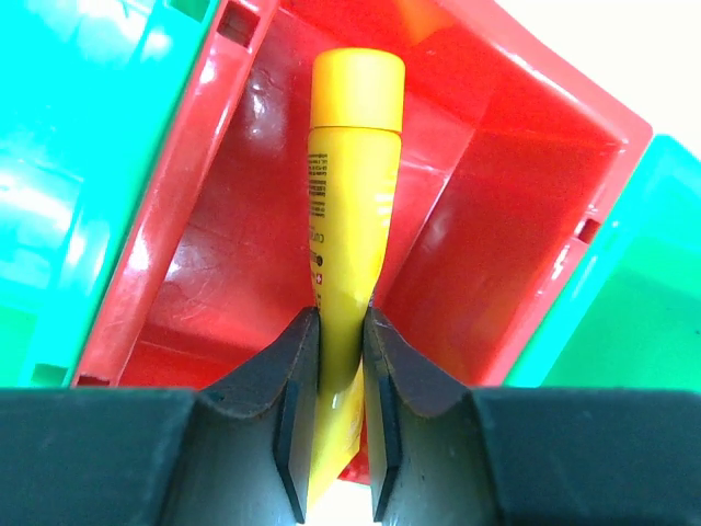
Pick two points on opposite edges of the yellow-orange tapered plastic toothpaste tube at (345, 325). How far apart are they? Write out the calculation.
Physical size ~ 13.6 cm
Edge pixels: (337, 477), (360, 48)
Apparent size = sqrt((360 - 337)**2 + (477 - 48)**2) = 430 px
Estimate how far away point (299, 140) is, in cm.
16.8
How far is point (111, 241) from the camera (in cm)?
9.1
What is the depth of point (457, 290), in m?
0.16
